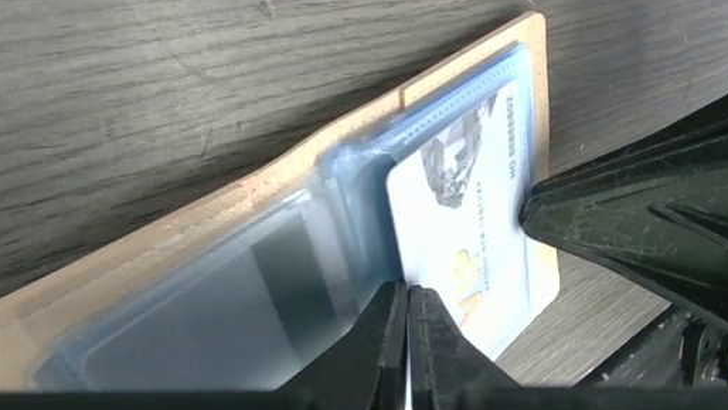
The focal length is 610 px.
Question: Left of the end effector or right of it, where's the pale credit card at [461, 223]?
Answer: right

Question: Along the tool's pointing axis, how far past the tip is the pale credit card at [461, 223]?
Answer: 1.1 inches

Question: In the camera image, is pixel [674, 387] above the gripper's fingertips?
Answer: no

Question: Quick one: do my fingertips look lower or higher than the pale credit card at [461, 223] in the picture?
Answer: lower

